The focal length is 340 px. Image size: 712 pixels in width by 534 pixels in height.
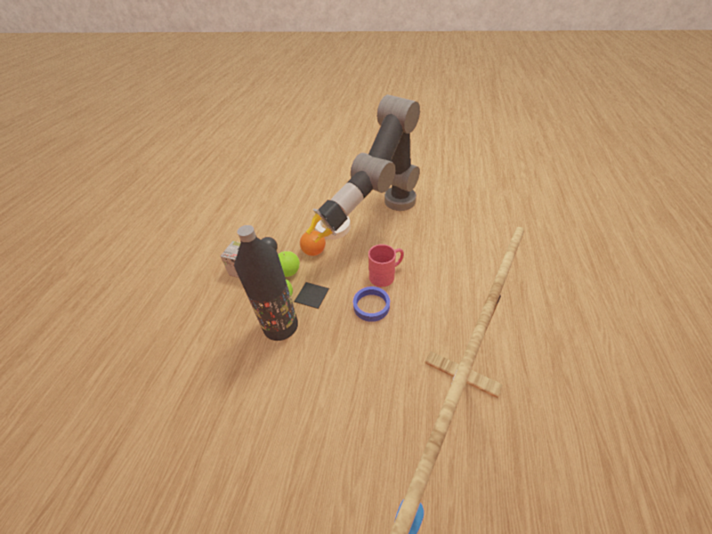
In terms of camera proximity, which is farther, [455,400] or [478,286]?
[478,286]

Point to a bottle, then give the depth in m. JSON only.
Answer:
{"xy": [265, 286], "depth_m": 0.673}

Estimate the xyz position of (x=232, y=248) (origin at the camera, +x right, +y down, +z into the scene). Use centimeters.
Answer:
(-33.6, -5.0, 93.0)

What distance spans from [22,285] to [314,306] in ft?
2.83

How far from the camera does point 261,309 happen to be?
0.72m

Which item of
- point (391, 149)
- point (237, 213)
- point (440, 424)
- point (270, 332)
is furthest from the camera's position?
point (237, 213)

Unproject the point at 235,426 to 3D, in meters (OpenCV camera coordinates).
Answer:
(-0.243, 0.322, 0.686)

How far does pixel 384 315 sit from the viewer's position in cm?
84.1

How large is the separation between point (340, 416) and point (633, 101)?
78.02 inches

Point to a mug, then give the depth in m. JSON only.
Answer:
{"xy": [383, 271], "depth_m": 0.870}

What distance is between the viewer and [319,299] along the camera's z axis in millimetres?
893

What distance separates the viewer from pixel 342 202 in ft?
2.74

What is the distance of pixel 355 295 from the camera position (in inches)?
34.25

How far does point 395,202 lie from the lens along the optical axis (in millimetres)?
1116

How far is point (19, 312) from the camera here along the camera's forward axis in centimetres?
91.2

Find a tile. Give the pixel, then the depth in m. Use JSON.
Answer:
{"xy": [311, 295], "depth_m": 0.904}

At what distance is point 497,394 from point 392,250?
407mm

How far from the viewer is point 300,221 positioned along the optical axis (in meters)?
1.12

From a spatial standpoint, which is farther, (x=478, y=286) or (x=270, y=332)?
(x=478, y=286)

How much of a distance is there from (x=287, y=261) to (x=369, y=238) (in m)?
0.28
